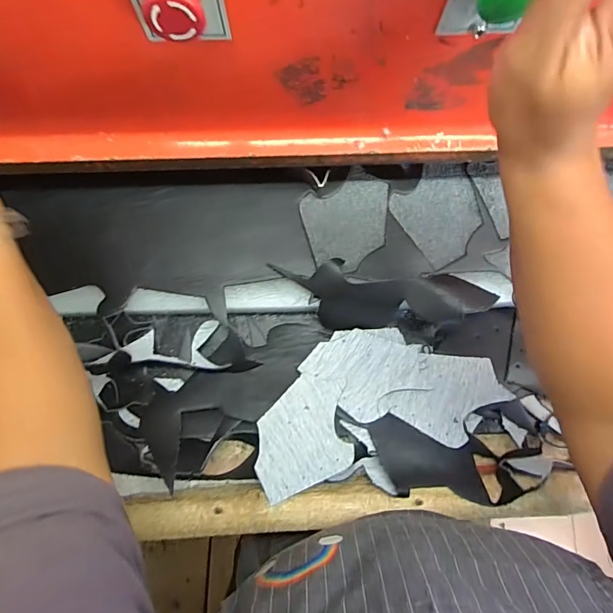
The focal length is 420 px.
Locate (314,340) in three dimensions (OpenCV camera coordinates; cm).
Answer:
(0.9, 3.9, 49.4)

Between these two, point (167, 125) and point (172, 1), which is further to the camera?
point (167, 125)

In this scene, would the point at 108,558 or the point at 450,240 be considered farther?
the point at 450,240

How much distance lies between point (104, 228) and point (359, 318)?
305mm

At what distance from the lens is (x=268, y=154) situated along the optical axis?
435 mm

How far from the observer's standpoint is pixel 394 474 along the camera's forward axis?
1.431ft

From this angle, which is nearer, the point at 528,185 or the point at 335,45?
the point at 528,185

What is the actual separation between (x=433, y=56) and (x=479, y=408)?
0.350m

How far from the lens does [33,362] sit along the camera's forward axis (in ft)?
0.948

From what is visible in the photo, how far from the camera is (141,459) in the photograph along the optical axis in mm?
432

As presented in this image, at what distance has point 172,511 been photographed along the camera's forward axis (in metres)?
0.414

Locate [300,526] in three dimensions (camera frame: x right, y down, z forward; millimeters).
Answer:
(-6, 215, 411)

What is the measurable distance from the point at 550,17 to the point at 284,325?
1.245 ft

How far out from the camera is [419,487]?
42.9 cm

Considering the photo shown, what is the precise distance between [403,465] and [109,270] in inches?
15.15

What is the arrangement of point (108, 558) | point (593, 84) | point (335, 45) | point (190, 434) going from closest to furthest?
point (593, 84) < point (108, 558) < point (335, 45) < point (190, 434)

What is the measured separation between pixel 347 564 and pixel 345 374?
226mm

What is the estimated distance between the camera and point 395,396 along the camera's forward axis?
468 mm

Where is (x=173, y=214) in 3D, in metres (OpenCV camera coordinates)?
(-0.157, -0.109, 0.497)

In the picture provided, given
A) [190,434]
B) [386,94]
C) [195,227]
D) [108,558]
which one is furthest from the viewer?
[195,227]

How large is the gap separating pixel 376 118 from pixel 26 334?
360 millimetres

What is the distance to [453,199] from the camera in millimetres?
501

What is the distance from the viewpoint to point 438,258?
0.489 metres
